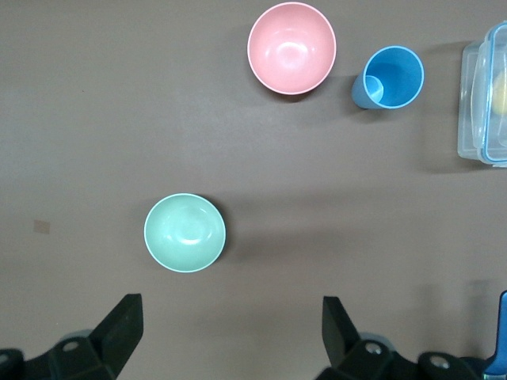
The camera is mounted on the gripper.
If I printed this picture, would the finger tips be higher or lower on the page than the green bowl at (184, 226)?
lower

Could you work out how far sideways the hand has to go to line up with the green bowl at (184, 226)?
115 millimeters left

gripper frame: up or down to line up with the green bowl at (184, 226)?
down

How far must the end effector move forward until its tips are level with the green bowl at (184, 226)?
392 millimeters

